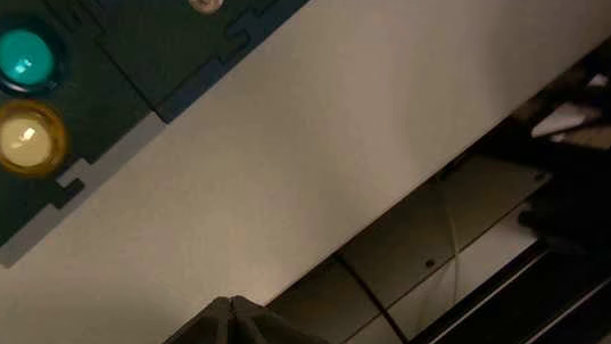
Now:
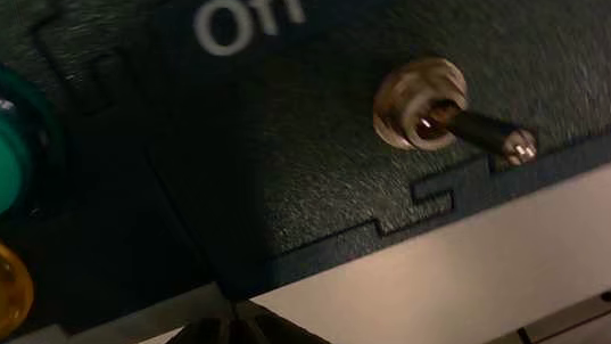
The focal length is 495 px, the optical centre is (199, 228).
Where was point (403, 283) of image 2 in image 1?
[233, 213]
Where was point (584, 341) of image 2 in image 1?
[423, 301]
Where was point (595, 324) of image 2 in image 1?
[425, 284]
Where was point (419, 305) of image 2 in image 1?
[251, 233]
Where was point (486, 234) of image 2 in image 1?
[278, 169]
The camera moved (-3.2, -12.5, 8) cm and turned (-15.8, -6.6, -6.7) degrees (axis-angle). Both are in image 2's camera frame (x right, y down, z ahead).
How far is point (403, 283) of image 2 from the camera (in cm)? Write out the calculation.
Same point in image 1: (233, 213)
Lens distortion: small
Corrected for the turn = (233, 213) rotated by (15.8, 6.6, 6.7) degrees = (304, 78)
Parallax in y = 78 - 283 = -205 px
Pixels from centre = 78 - 228 = -150 px
Depth = (focal length * move down - pixels from centre * move ahead) / parallax = (495 * (-12.5) - (-150) * 8) / (-205) = (-6187.5 - (-1200)) / (-205) = -4987.5 / (-205) = 24.3 cm
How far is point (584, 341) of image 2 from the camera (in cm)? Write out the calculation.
Same point in image 1: (423, 301)
Lens distortion: small
Corrected for the turn = (423, 301) rotated by (15.8, 6.6, 6.7) degrees = (491, 195)
Parallax in y = 195 - 341 = -146 px
Pixels from centre = 195 - 228 = -33 px
Depth = (focal length * move down - pixels from centre * move ahead) / parallax = (495 * (-12.5) - (-33) * 8) / (-146) = (-6187.5 - (-264)) / (-146) = -5923.5 / (-146) = 40.6 cm
